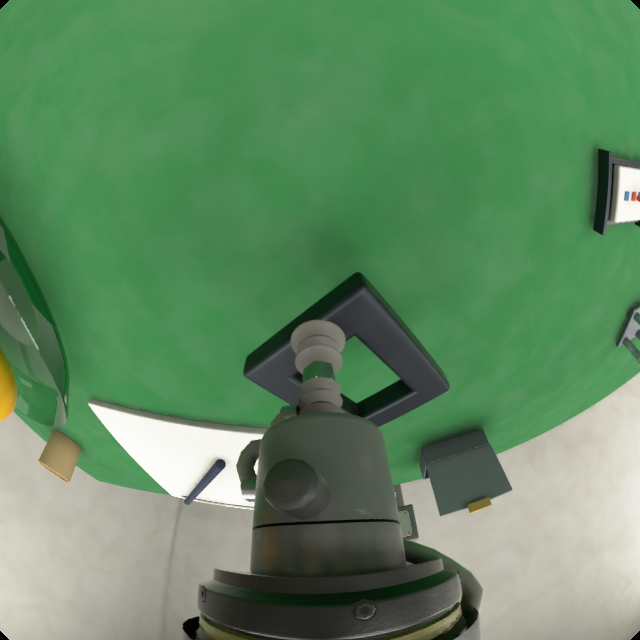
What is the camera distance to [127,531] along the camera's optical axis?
1.770m

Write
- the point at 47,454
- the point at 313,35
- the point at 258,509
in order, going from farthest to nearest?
the point at 47,454, the point at 313,35, the point at 258,509

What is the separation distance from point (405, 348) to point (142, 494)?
3.700m

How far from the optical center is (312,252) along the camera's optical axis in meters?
0.175

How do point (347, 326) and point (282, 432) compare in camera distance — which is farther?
point (347, 326)

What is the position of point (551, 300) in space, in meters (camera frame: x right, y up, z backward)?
(0.237, 0.020, -0.203)

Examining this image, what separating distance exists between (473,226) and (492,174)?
0.137 feet

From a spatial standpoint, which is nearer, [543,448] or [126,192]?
[126,192]

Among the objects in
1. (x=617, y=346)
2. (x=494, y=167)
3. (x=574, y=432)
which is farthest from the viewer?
(x=574, y=432)

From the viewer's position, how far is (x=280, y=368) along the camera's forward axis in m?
0.132

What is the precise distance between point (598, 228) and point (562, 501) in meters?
3.390

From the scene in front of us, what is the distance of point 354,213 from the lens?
16.0cm

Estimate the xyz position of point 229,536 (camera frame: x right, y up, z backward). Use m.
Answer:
(-1.080, -2.584, -2.348)

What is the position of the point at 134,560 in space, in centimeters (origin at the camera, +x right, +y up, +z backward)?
(-208.6, -270.4, -161.0)

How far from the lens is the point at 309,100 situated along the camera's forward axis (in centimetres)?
11.7

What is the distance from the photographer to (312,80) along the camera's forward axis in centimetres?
10.9

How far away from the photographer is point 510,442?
0.400m

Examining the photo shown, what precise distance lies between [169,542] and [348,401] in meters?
4.032

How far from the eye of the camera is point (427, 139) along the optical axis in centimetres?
13.0

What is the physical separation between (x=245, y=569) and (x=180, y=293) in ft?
11.135

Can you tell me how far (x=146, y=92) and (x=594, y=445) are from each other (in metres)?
4.168

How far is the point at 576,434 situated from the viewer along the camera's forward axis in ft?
6.564
